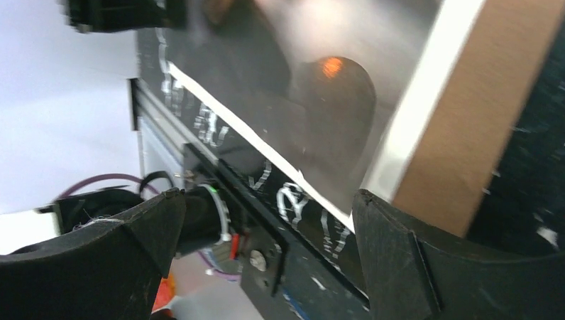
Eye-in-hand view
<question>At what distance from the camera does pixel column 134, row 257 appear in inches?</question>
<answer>3.9 in</answer>
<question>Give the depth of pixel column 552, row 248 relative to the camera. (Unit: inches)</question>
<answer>4.5 in</answer>
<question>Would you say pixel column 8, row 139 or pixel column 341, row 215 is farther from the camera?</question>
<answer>pixel column 8, row 139</answer>
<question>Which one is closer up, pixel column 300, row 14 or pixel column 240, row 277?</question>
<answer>pixel column 300, row 14</answer>
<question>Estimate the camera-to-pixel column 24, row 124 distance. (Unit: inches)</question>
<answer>17.2 in</answer>
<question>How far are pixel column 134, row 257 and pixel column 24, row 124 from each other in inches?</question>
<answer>18.8 in</answer>
